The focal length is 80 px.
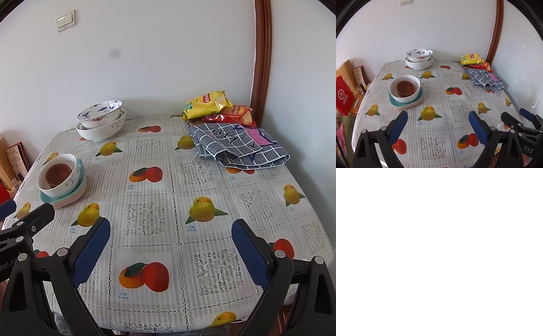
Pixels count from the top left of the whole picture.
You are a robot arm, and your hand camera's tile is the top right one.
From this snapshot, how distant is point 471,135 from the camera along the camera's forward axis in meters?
0.230

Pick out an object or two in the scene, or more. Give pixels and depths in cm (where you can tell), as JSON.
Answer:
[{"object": "table", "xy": [439, 80], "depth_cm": 43.1}, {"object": "red bag", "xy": [343, 95]}, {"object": "larger white bowl", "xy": [418, 64], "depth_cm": 43.1}, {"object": "brown bowl", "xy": [405, 88], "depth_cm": 28.3}, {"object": "blue-patterned bowl", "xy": [419, 55]}, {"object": "folded grey checked cloth", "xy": [484, 80], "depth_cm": 37.9}]

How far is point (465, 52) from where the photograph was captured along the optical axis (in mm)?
626

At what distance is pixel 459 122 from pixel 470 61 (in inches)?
17.97

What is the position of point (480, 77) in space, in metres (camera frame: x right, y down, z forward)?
(0.238, -0.067, 0.396)

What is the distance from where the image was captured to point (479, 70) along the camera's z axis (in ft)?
1.587

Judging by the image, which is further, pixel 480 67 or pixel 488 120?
pixel 480 67

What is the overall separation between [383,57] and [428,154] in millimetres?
724

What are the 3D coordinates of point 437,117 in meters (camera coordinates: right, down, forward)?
(-0.003, 0.098, 0.278)

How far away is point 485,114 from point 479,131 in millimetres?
280

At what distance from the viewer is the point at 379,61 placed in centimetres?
52.6

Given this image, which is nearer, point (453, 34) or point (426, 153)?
point (426, 153)

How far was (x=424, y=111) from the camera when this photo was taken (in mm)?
289

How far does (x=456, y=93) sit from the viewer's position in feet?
1.217

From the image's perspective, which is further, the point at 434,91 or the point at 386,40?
the point at 386,40

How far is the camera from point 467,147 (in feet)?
0.660

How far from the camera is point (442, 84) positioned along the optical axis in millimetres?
408

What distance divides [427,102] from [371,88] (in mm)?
332
